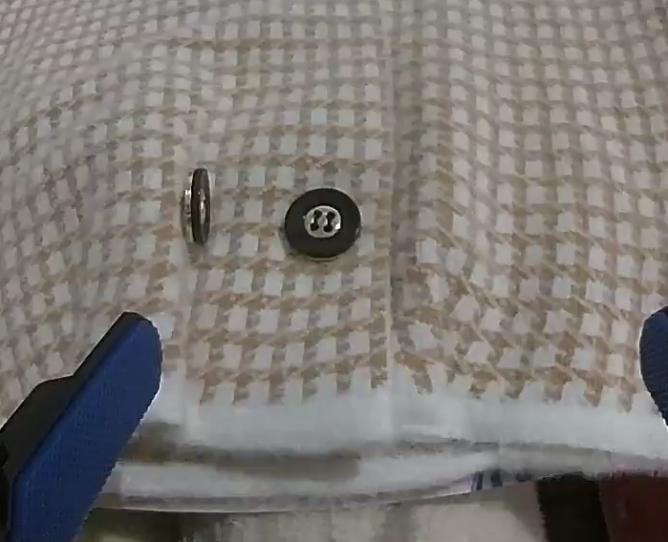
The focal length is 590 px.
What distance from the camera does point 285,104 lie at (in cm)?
21.5

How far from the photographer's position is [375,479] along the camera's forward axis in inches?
6.72

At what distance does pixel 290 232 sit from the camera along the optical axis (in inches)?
7.50

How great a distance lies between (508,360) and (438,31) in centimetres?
14.0

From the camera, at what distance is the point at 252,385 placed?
0.566 feet

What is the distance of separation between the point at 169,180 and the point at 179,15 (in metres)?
0.114

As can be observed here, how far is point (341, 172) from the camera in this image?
0.199 metres

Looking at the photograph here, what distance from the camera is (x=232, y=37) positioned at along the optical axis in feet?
0.789

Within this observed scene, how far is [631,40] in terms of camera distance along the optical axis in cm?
21.9

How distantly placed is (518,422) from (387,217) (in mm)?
77

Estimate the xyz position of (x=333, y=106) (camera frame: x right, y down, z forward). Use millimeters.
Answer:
(-1, -60, 210)

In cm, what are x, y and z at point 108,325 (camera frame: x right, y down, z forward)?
(-7.1, 2.0, 17.8)

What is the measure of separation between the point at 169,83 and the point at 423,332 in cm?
13.3

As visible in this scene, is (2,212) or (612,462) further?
(2,212)

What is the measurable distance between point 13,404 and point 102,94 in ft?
0.407

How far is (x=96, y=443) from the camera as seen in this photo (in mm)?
86

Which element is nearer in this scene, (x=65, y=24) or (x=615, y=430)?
(x=615, y=430)

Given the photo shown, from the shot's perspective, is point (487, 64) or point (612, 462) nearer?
point (612, 462)

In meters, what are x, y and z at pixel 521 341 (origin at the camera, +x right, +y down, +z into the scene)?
(0.057, 0.023, 0.176)

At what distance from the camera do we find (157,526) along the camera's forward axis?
193 millimetres

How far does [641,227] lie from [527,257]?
0.042m
